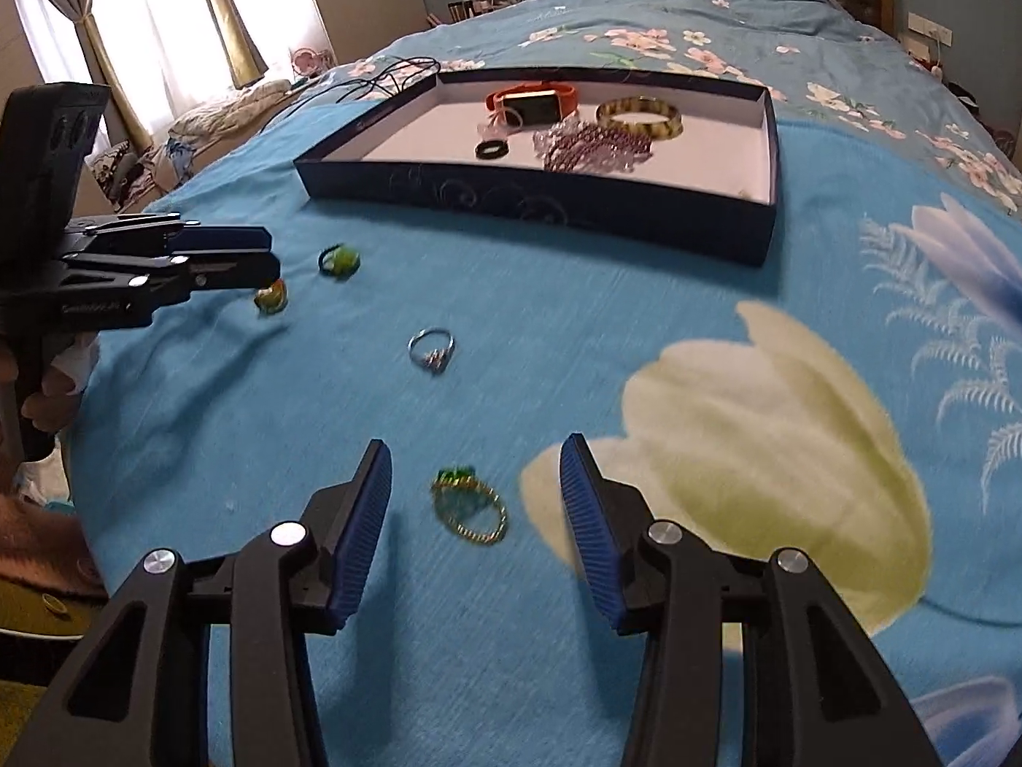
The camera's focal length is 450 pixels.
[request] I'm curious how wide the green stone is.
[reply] Around 1.8 centimetres, I'd say.
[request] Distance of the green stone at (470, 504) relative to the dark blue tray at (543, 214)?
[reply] Roughly 14.2 centimetres in a straight line.
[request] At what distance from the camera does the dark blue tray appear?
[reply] That's 21.1 centimetres.
